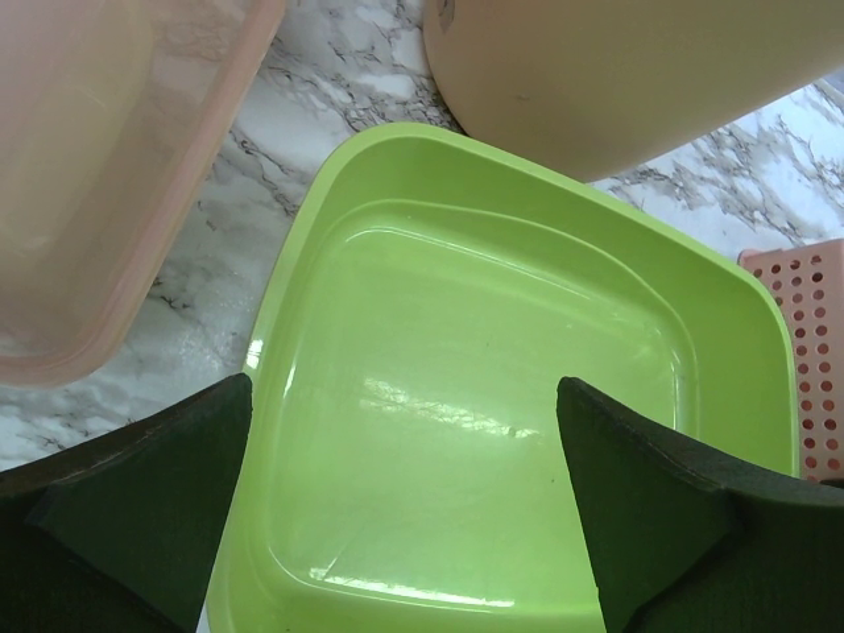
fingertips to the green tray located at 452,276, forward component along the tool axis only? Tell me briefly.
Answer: I'd say 0.165 metres.
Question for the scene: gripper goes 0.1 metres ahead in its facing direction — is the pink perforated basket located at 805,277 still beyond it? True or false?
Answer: true
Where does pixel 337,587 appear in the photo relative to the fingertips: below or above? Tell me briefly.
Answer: In the photo, pixel 337,587 is below the fingertips.
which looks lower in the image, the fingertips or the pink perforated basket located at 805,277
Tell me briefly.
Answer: The fingertips are lower in the image.
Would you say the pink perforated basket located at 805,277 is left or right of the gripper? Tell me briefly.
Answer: For the pink perforated basket located at 805,277, it's right.
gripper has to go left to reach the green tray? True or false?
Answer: false
